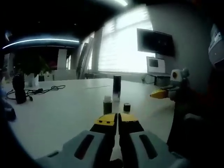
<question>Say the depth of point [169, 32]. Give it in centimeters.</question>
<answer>80.0 centimetres</answer>
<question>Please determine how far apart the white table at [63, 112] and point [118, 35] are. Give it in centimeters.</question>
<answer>200.6 centimetres</answer>
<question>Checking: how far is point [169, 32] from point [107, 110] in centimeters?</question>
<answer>147.1 centimetres</answer>
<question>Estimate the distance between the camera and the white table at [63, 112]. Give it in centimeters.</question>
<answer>21.6 centimetres</answer>
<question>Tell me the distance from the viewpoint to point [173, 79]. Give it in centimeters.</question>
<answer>23.7 centimetres</answer>
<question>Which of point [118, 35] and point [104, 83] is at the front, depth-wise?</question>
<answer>point [104, 83]</answer>
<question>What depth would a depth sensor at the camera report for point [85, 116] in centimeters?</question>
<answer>21.7 centimetres</answer>
